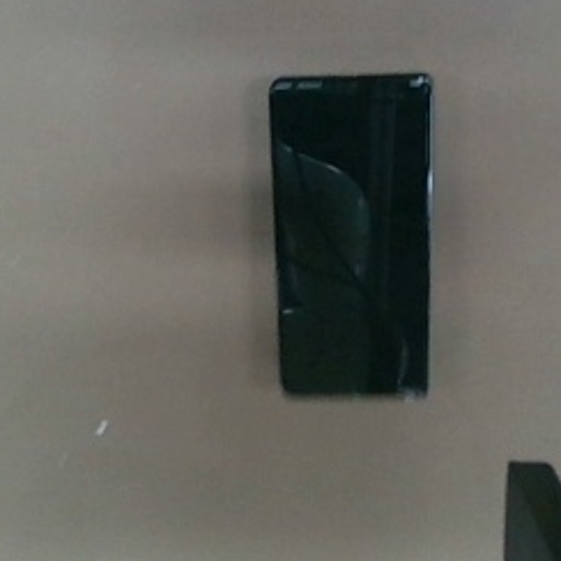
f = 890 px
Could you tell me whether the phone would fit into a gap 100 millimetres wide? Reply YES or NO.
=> YES
